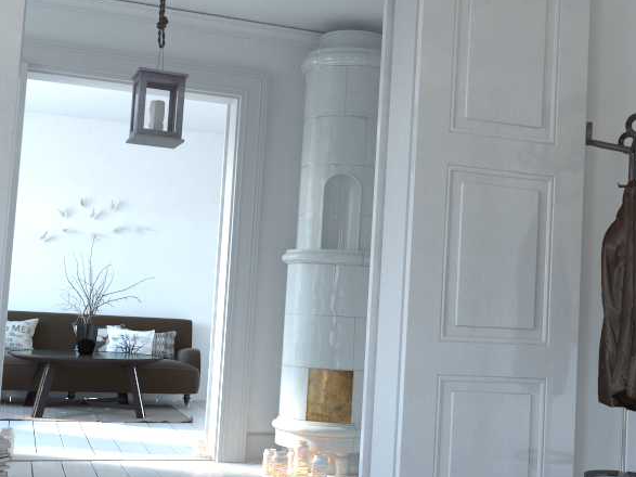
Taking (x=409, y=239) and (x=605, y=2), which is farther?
(x=605, y=2)

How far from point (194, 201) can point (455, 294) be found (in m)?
7.16

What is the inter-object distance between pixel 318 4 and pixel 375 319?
9.35 ft

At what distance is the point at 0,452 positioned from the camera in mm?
5083

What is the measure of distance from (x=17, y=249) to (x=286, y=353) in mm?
4648

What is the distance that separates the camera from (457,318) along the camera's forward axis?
325 centimetres

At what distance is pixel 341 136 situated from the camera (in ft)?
19.4

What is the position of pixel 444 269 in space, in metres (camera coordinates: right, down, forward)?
(0.43, 0.11, 3.25)

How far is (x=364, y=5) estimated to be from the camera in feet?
18.9

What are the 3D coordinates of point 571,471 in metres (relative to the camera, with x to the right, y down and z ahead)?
(0.90, 0.82, 3.35)

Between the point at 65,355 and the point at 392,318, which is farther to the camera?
the point at 65,355

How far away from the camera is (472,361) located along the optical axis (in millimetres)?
3260

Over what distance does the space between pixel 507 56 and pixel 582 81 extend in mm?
313

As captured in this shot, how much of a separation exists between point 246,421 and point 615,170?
3309mm

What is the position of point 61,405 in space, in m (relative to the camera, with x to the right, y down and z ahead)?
(-2.14, 1.40, 8.20)

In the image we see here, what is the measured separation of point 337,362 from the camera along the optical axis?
18.8 ft

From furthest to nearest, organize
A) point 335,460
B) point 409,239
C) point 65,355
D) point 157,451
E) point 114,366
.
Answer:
point 114,366, point 65,355, point 157,451, point 335,460, point 409,239

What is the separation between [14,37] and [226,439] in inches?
146

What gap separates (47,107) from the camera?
953 cm

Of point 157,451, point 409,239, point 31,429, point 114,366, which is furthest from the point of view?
point 114,366

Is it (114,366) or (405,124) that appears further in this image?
(114,366)

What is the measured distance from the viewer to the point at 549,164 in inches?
134

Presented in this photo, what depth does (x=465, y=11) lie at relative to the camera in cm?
334
